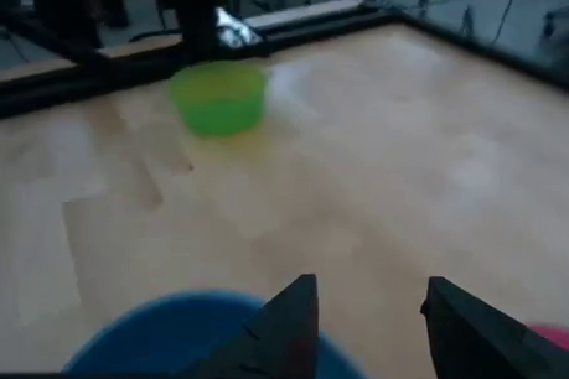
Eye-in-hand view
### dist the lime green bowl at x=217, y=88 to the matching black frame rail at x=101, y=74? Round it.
roughly 18 cm

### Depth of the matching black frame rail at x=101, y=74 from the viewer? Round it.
That's 56 cm.

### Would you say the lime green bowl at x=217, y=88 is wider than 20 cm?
No

